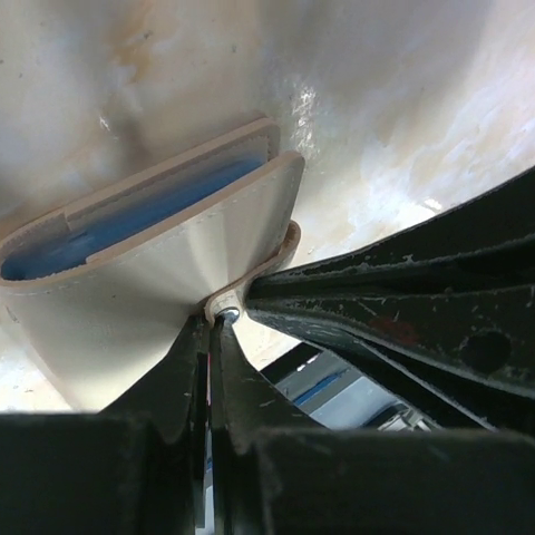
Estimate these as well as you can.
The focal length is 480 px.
Query: Estimate the left/right move needed to align the gripper with the card holder at (162, 239).
Result: 0.010 m left
